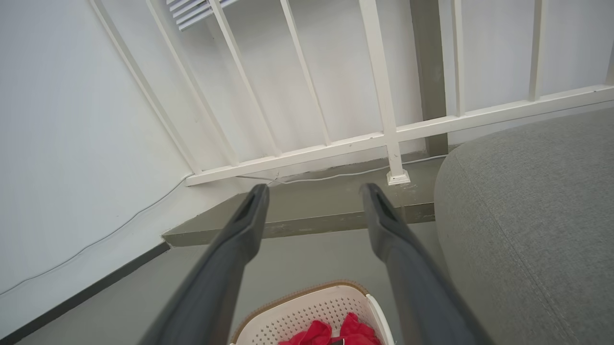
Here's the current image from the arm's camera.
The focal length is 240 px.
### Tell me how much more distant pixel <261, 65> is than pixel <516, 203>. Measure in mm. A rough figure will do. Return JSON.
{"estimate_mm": 677}

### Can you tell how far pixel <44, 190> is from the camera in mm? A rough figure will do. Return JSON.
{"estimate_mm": 771}

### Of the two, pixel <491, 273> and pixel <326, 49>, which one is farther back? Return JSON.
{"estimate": "pixel <326, 49>"}

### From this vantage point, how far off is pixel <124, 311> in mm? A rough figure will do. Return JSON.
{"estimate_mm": 798}

